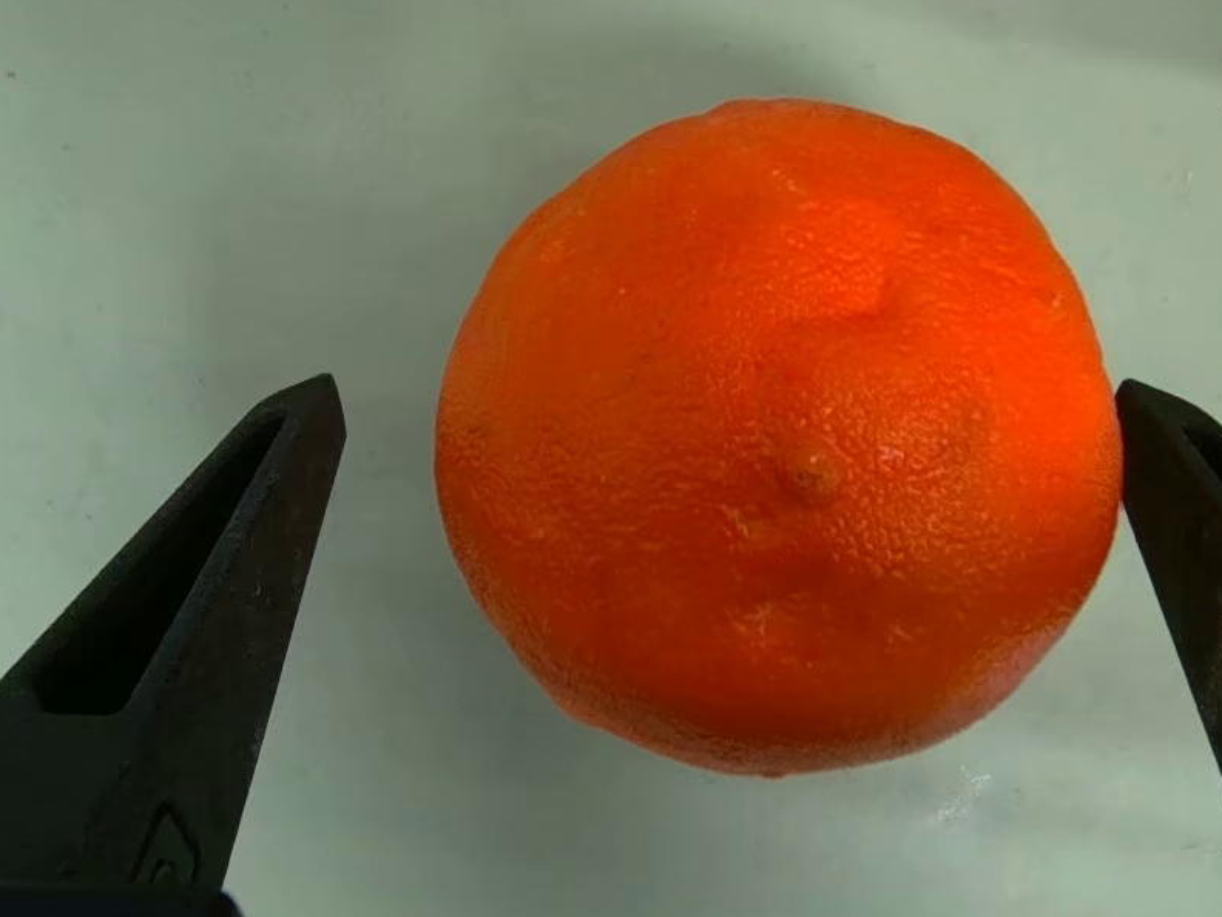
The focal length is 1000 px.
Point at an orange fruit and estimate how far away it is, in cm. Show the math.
Location: (779, 425)
Edges: (451, 546), (1095, 338)
Size in pixels = sqrt((1095 - 451)**2 + (546 - 338)**2) = 677 px
Physical size ~ 6.1 cm
Distance from the camera = focal length * physical size / size in pixels = 1000 * 6.1 / 677 = 9.0 cm
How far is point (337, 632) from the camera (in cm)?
16.5
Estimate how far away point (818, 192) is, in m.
0.08
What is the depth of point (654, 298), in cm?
8.6
